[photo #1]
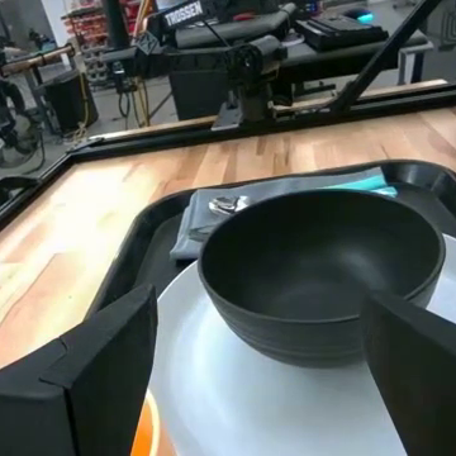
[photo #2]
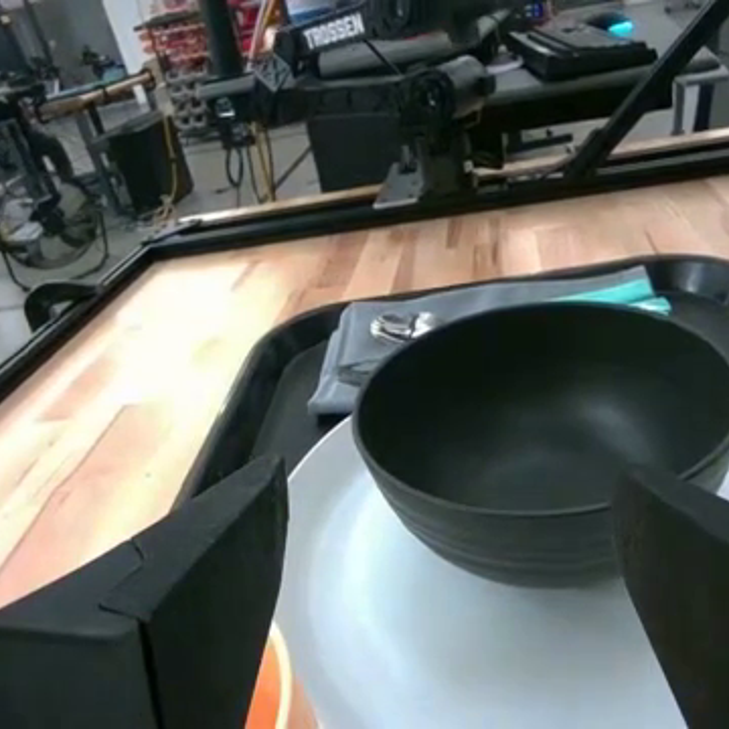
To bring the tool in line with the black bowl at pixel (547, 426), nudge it right.
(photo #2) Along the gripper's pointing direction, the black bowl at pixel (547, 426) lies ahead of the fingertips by 209 mm.
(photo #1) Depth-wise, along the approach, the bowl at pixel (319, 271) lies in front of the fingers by 207 mm.
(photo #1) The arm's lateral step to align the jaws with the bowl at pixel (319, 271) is 69 mm to the right.
